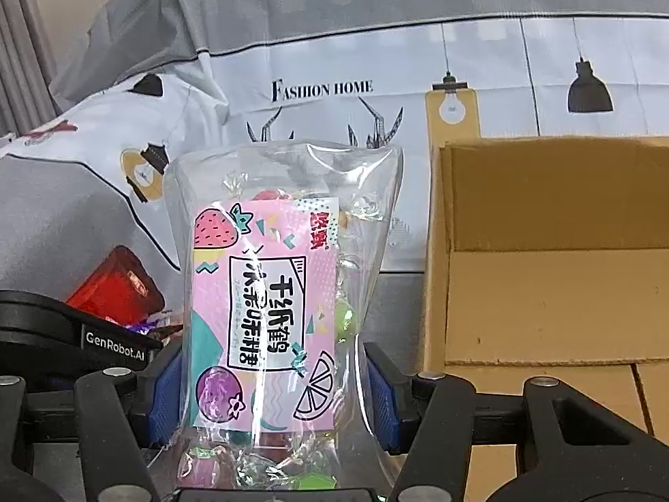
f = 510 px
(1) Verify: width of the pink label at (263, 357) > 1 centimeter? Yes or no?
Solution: yes
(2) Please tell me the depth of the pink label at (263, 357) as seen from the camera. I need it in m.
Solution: 0.115 meters
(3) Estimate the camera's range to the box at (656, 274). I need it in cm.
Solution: 33.6 centimeters
